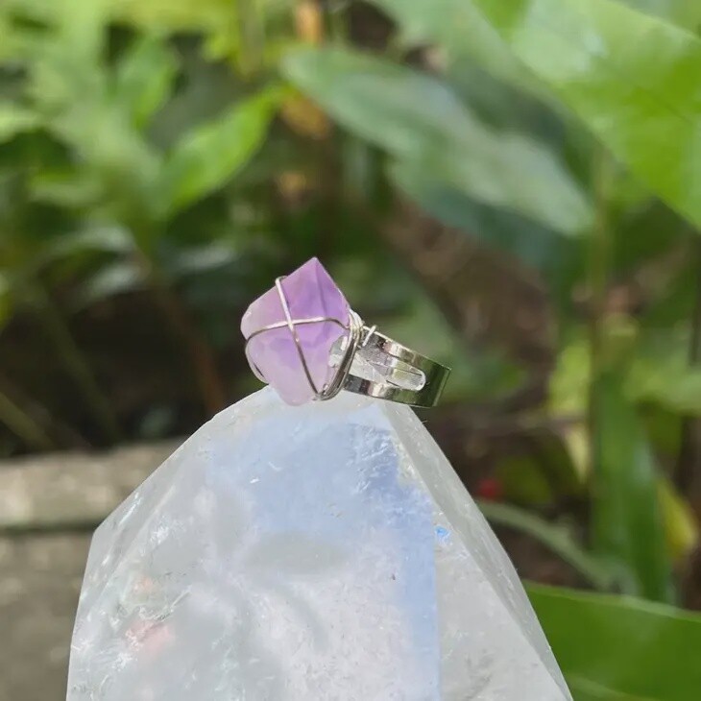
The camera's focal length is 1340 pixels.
Measure the rough gemstone located at (312, 337) for me, longest side.
-> 1.8 centimetres.
How wide is the rough gemstone located at (312, 337), so I know how far to open the claw?
-> 1.2 centimetres.
What is the direct line distance between the rough gemstone located at (312, 337) and the silver ring located at (361, 360)?
-> 0.8 centimetres.
